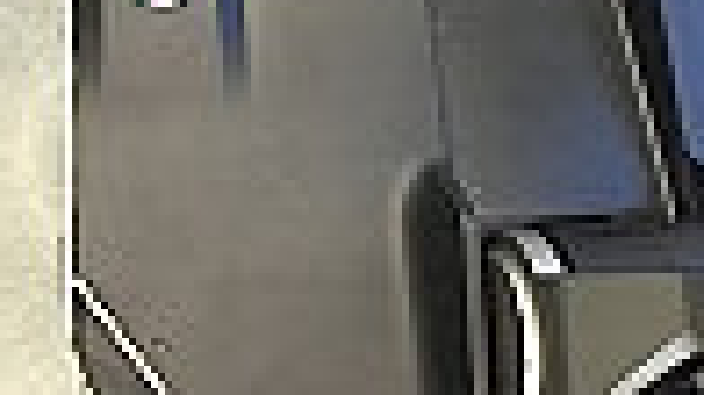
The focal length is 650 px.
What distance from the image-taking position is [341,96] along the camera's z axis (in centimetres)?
43.0

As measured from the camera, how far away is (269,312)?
39.4 centimetres

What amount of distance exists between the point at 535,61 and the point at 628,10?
0.329 ft

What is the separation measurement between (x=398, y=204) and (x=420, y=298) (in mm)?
61

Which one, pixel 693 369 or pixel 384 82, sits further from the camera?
pixel 384 82

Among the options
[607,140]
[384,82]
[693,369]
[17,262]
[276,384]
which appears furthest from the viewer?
[17,262]

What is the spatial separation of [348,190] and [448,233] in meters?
0.070

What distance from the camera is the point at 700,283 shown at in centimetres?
24.6

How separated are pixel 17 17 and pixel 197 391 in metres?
0.495

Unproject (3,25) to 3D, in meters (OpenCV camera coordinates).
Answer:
(-0.335, -0.167, 0.707)

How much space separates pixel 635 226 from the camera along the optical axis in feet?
1.230

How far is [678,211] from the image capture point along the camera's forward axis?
0.473m

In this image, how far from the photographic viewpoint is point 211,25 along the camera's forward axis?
1.404 ft

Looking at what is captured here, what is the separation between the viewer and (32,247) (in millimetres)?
700

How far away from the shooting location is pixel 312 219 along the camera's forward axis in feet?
1.340

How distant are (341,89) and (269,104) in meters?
0.046

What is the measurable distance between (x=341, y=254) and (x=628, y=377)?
186 millimetres

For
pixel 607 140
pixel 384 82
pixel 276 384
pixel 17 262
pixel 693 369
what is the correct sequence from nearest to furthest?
pixel 693 369 < pixel 276 384 < pixel 384 82 < pixel 607 140 < pixel 17 262

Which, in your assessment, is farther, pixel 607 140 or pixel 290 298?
pixel 607 140

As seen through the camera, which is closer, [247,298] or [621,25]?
[247,298]

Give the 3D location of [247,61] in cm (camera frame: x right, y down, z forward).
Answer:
(-6.3, -8.5, 42.8)

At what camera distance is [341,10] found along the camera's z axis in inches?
17.51

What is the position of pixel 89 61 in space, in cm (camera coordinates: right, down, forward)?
(-15.1, -7.9, 41.4)
